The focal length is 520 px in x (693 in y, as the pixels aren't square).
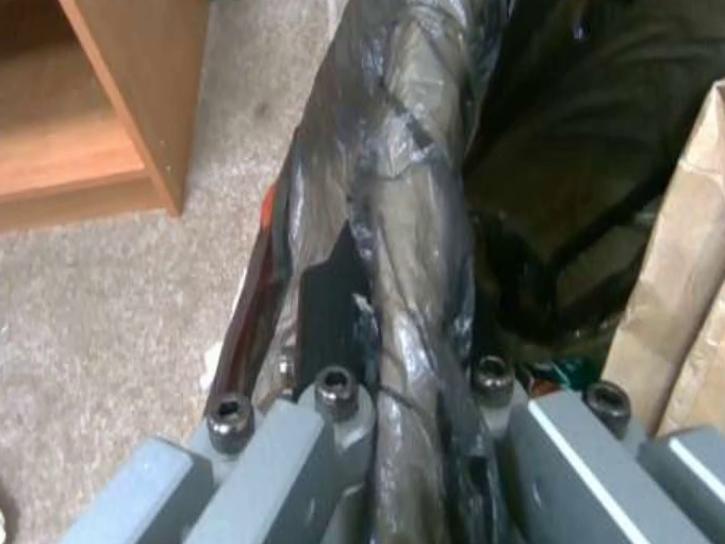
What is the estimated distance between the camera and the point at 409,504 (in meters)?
0.100

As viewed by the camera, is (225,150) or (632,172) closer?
(632,172)

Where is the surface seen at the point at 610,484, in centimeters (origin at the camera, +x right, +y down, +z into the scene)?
(3.7, 2.4, 8.4)

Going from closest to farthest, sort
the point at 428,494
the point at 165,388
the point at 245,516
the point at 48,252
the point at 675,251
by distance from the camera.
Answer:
the point at 245,516 < the point at 428,494 < the point at 675,251 < the point at 165,388 < the point at 48,252

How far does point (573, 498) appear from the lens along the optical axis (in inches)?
3.51

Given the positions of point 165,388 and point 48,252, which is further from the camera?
point 48,252

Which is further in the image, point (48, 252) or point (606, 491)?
point (48, 252)

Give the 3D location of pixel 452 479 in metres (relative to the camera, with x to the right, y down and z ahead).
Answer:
(0.017, 0.030, 0.105)

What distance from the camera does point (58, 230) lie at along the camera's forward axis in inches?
24.81

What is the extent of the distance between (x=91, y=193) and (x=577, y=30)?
0.569 meters

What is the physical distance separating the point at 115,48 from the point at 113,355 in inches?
9.50

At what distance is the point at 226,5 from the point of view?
77.7 cm

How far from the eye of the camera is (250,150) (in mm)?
651

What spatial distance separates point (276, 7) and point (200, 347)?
1.362ft

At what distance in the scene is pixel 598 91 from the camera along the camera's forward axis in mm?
239

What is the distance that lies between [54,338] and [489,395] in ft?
1.934

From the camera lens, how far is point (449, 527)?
0.102m

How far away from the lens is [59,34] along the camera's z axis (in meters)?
0.688

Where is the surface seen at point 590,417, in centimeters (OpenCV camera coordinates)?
(4.0, 1.9, 9.8)

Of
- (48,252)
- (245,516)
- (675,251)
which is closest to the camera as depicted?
(245,516)

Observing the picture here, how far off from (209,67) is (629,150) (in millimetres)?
601

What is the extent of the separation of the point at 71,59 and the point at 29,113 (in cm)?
8.0

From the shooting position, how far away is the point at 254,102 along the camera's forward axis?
0.686 metres
